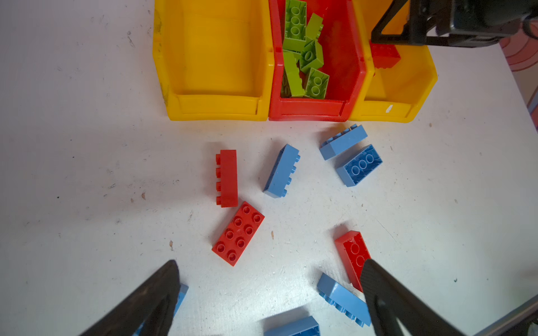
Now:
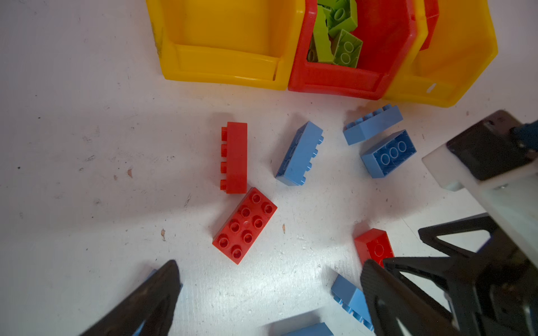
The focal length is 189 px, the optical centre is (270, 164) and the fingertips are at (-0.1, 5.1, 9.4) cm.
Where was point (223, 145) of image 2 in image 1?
[217, 168]
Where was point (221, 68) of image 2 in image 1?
[213, 109]
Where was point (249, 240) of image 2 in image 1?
[242, 245]
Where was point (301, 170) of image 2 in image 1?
[282, 184]
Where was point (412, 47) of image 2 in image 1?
[364, 80]
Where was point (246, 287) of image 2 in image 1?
[242, 287]
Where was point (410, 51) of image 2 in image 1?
[363, 83]
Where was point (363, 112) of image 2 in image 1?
[333, 133]
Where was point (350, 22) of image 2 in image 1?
[317, 62]
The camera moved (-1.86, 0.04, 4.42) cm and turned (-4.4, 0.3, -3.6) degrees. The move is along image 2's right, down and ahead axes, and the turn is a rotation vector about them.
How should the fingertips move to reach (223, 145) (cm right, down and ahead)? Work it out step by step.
Same point in image 1: (217, 168)
Lens distortion: small
Corrected for the turn = (217, 168) rotated by (4.4, -0.3, 3.6) degrees = (216, 150)
Shift in x = 216 - 223 = -7 px, too small to triangulate
Estimated depth ≈ 18.0 cm
Right of the camera = (x - centre x) * depth / focal length = (223 - 270) * 18.0 / 189 = -4.5 cm
Down from the camera = (y - centre y) * depth / focal length = (145 - 164) * 18.0 / 189 = -1.8 cm
Offset = (right, down, depth) - fingertips = (-4.5, -1.8, 18.0) - (-0.1, 5.1, 9.4) = (-4.4, -6.9, 8.6) cm
Between the fingers? no
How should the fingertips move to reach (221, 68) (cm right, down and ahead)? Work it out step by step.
Same point in image 1: (213, 109)
Lens distortion: small, but non-square pixels can throw off triangulation
Estimated depth ≈ 17.7 cm
Right of the camera ≈ -4.7 cm
Down from the camera ≈ -8.5 cm
Offset = (right, down, depth) - fingertips = (-4.7, -8.5, 17.7) - (-0.1, 5.1, 9.4) = (-4.6, -13.6, 8.3) cm
Between the fingers? no
